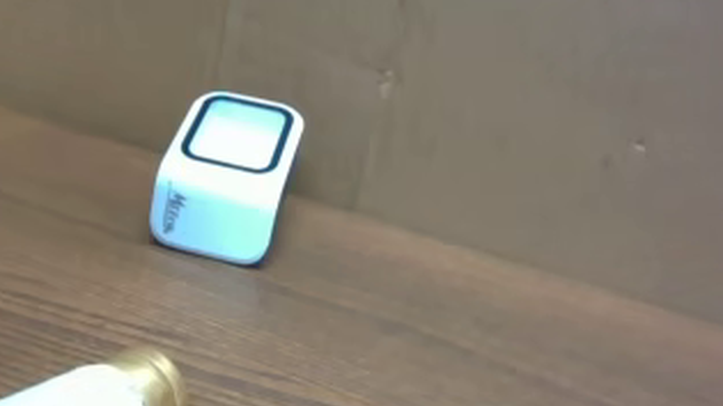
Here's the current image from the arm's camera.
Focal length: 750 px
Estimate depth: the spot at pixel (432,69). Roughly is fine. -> 61 centimetres
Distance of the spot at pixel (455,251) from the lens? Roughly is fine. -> 63 centimetres
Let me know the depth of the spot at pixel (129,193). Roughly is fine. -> 59 centimetres
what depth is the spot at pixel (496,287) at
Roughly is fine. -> 59 centimetres
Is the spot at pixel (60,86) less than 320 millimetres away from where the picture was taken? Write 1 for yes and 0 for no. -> 0
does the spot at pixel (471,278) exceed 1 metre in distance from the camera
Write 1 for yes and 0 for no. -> 0
